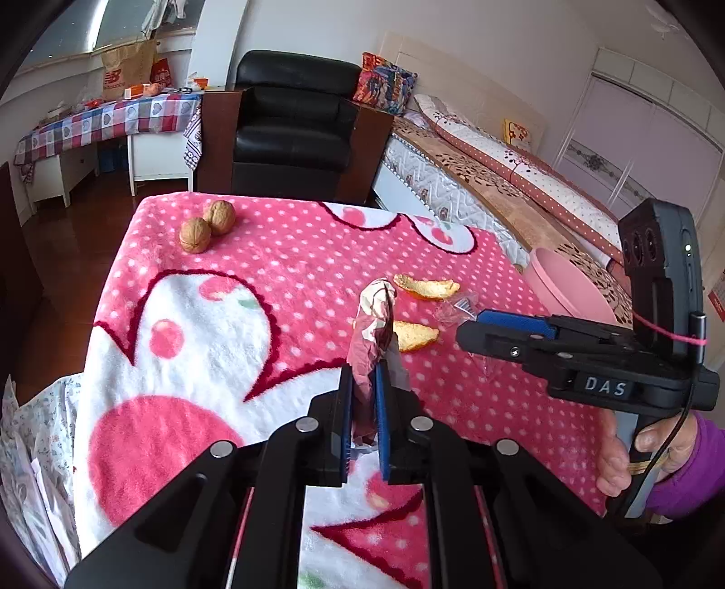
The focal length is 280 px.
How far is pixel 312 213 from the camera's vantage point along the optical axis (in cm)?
31.5

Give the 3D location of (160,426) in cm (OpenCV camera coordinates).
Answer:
(-12.1, 7.6, 12.0)

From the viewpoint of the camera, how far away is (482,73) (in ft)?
4.863

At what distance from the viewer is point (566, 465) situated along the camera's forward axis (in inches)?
6.62

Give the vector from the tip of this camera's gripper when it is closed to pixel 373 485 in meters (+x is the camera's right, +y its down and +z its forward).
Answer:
(0.006, 0.076, 0.008)

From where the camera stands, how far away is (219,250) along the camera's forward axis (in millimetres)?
239

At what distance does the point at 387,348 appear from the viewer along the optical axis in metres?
0.124

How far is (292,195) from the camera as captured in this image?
4.267 ft

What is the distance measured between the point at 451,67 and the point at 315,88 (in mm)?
1011

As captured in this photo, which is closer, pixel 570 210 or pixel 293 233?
pixel 293 233

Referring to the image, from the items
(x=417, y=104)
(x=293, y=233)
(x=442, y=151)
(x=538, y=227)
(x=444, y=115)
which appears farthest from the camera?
(x=417, y=104)

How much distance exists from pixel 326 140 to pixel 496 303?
3.908ft

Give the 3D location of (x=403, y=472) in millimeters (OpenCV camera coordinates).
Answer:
(10, 45, 62)

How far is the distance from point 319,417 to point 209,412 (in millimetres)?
105

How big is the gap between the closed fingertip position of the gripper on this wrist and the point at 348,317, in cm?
10.5

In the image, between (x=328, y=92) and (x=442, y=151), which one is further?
(x=328, y=92)

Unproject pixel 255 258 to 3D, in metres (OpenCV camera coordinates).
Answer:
(-0.101, -0.038, 0.246)

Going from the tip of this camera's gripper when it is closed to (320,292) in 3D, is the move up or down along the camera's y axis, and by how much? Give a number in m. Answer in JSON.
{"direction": "up", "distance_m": 0.040}

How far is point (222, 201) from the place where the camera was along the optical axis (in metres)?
0.244

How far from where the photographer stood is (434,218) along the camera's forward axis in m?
0.978

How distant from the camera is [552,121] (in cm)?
191.5

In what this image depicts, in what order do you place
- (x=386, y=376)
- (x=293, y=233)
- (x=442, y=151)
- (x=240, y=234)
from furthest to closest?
(x=442, y=151)
(x=293, y=233)
(x=240, y=234)
(x=386, y=376)

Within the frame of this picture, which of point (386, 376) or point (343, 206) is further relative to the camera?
point (343, 206)

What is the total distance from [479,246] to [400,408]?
378 millimetres

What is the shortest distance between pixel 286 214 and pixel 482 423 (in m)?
0.288

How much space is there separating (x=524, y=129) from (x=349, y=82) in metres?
1.597

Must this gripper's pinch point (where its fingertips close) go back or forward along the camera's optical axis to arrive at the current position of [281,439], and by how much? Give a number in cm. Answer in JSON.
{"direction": "back", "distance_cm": 6.4}
